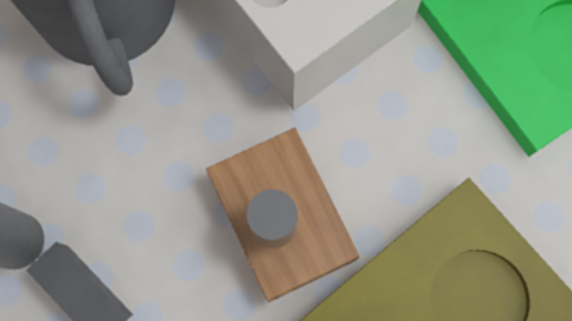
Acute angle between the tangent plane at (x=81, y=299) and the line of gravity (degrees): 90
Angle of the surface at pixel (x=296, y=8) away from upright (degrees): 90
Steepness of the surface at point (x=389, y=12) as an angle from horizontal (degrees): 89
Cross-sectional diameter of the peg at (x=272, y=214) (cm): 2.2
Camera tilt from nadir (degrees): 14
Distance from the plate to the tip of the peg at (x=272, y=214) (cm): 3.3
